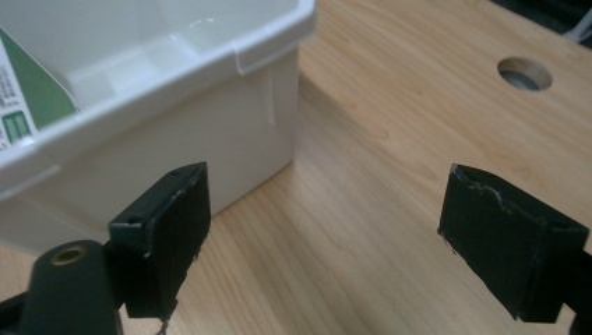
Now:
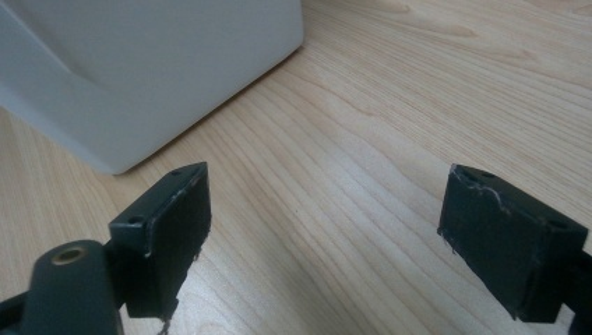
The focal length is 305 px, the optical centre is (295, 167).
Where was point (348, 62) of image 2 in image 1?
[329, 185]
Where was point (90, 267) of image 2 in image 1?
on the gripper
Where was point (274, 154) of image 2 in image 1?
[256, 276]
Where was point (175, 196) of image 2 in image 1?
on the gripper
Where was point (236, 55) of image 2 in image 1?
[233, 181]
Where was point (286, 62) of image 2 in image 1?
[276, 173]
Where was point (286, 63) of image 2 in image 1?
[276, 175]
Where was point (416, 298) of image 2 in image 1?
out of view
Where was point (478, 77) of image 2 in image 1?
[431, 224]
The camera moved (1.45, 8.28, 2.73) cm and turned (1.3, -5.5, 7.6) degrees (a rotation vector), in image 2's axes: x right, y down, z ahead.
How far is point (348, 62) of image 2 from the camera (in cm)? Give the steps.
Same point in image 1: (329, 185)
Lens distortion: small
Without the rotation = (329, 185) rotated by (-1.3, 5.5, -7.6) degrees = (362, 186)
Disparity in y = 186 - 62 = 124 px
Pixels from centre = 186 - 167 = 19 px
Depth = (focal length * move down - pixels from centre * move ahead) / disparity = (305 * 8.28 - 19 * 2.73) / 124 = (2525.4 - 51.87) / 124 = 2473.53 / 124 = 19.9 cm
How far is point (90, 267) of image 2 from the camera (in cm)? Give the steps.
Same point in image 1: it moves with the camera, so can't triangulate
Estimated depth ≈ 5.7 cm
